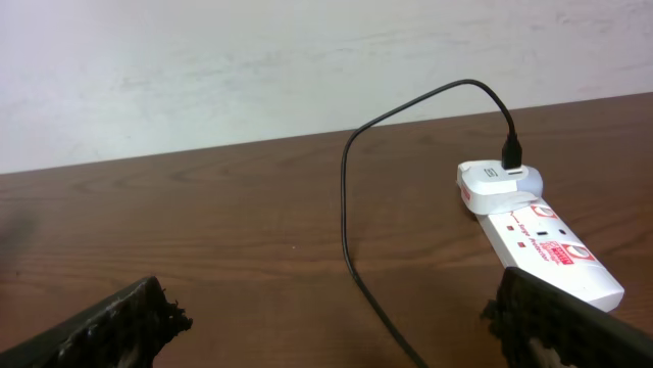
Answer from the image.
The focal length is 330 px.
Q1. Does the spot at pixel (122,90) appear deeper in the image than the strip at (551,245)?
A1. yes

Q2. Quick check: how far is the strip at (551,245) from the white block at (497,184), in cm? Digits only.
A2. 6.9

Q3. Which has more distance from the camera: the spot at pixel (148,342) or the white block at (497,184)?
A3. white block at (497,184)

Q4. What distance separates the spot at pixel (647,204) from the camera, in cm? Digits only.
A4. 34.3

Q5. 12 cm — is the spot at pixel (542,315) closer than that to the camera?
A5. yes

Q6. How far is the spot at pixel (359,231) from me, looking through this camera, in cm? Digits only.
A6. 37.8

Q7. the camera and the spot at pixel (459,232) less than 70 cm apart?
A7. yes

